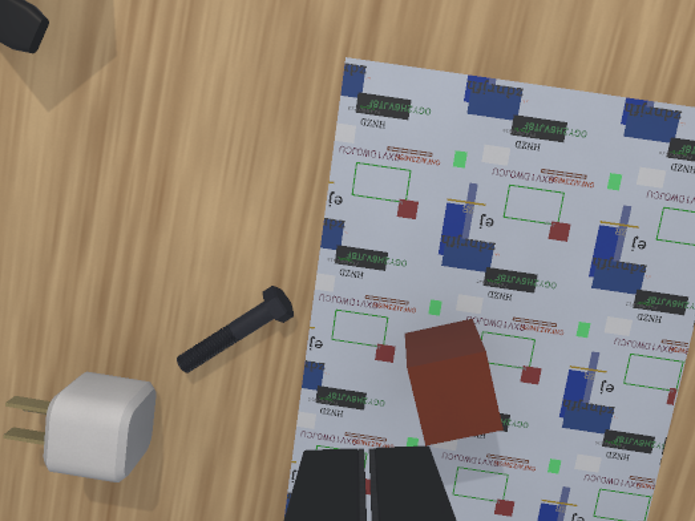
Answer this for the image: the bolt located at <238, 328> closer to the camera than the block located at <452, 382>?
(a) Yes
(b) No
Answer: b
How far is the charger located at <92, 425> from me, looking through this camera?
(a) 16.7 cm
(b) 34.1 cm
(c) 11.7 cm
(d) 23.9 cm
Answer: d
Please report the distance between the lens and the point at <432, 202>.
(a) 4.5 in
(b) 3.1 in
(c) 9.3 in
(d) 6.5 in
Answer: c
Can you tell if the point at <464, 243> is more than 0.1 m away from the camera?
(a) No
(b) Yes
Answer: b
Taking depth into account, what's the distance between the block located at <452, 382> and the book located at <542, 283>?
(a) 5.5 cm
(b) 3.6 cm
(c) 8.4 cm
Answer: a
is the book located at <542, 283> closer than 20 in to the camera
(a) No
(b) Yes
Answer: b
